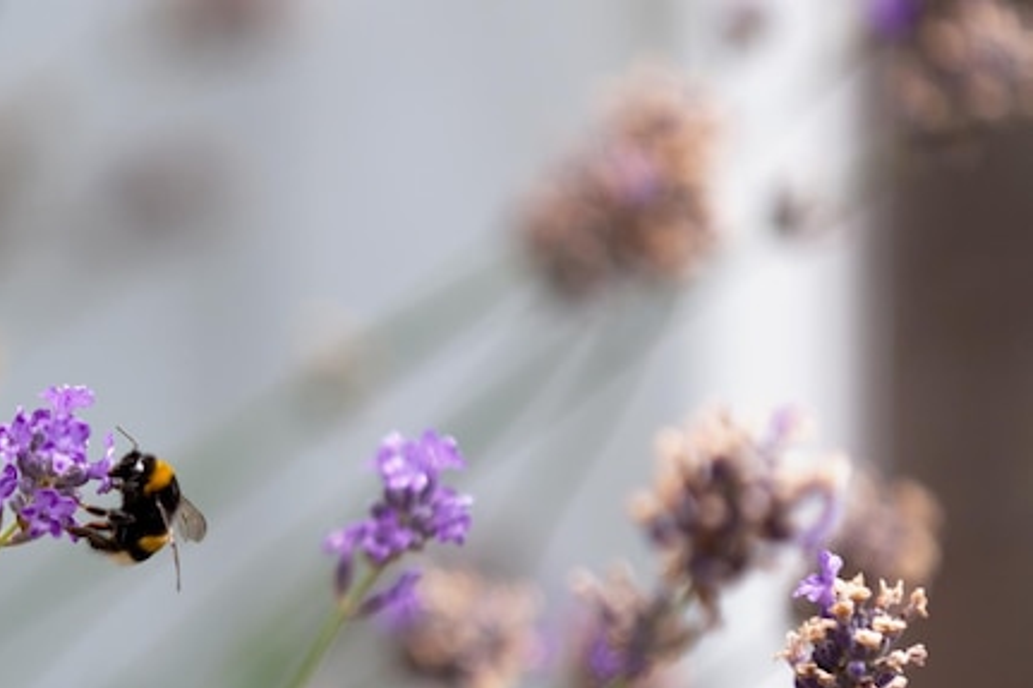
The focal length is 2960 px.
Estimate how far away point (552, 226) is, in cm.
39.6
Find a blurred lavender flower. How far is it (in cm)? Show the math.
Position in the image: (631, 192)
Endpoints: (559, 288), (703, 94)
Apparent span = sqrt((703 - 559)^2 + (288 - 94)^2) = 242 px
True span ≈ 3.1 cm
Distance = focal length * true span / apparent span = 2960 * 3.1 / 242 = 37.9 cm
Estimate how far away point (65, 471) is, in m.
0.213
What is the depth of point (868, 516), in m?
0.318
